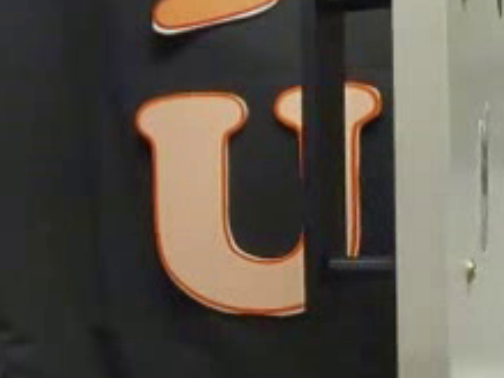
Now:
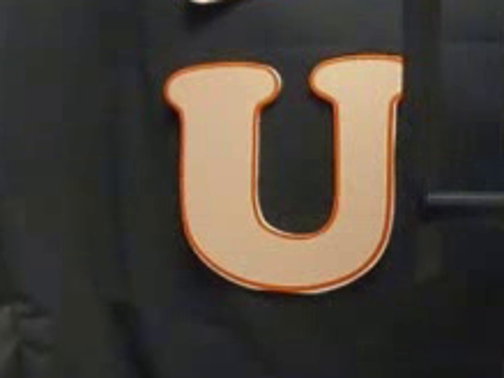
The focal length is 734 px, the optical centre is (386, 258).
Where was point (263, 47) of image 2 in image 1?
[229, 76]
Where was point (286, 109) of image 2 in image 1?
[252, 137]
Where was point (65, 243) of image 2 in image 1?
[46, 270]
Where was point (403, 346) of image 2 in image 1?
[370, 364]
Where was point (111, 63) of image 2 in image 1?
[83, 95]
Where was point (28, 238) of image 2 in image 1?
[10, 267]
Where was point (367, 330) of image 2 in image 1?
[336, 350]
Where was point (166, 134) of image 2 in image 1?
[139, 164]
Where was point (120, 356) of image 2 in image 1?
out of view
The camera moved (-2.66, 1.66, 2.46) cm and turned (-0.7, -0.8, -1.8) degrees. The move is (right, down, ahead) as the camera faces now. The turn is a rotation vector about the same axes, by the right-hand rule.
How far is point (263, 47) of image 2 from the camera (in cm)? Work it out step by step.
In image 1: (229, 76)
Lens distortion: too large to triangulate
Estimated depth ≈ 89.9 cm
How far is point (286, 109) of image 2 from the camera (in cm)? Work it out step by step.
In image 1: (252, 137)
Lens distortion: too large to triangulate
Estimated depth ≈ 89.7 cm
